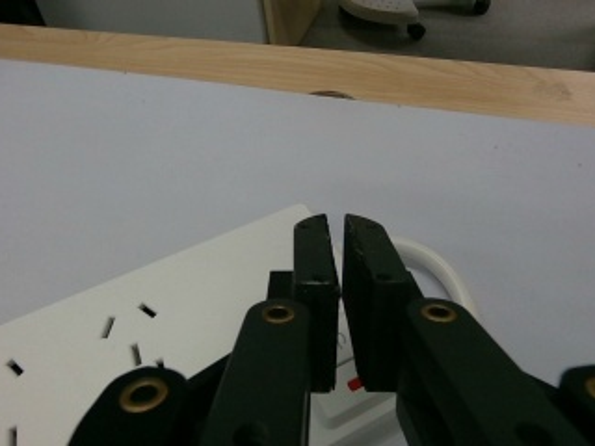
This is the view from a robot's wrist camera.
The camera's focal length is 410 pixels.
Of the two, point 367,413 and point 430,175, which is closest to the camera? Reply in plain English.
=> Point 367,413 and point 430,175 differ in depth, and the closer of them is point 367,413.
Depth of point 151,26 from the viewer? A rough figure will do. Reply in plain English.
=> From the lens, point 151,26 is about 1400 mm away.
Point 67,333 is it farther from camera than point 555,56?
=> No.
